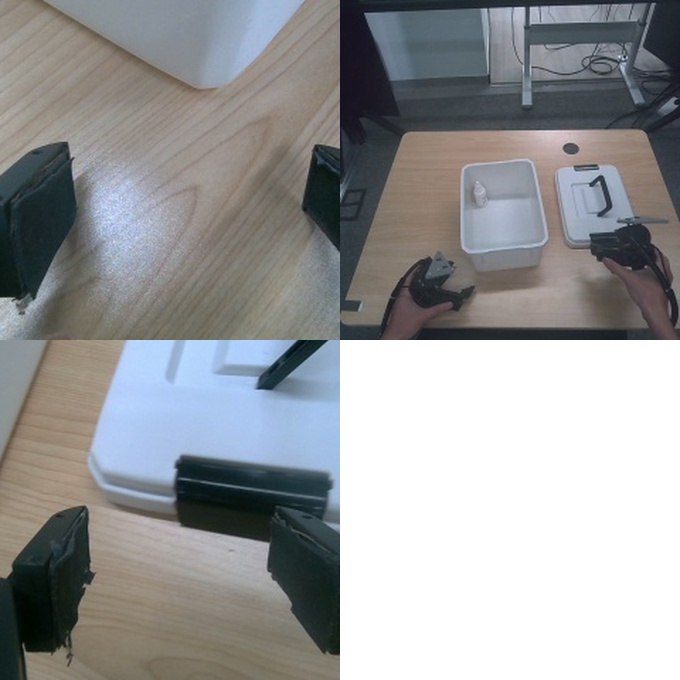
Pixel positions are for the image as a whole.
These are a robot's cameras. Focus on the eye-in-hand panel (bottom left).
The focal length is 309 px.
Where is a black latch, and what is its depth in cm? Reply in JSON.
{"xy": [252, 486], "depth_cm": 14.2}
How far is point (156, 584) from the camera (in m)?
0.17
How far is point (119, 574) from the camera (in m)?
0.17
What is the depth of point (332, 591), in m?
0.07
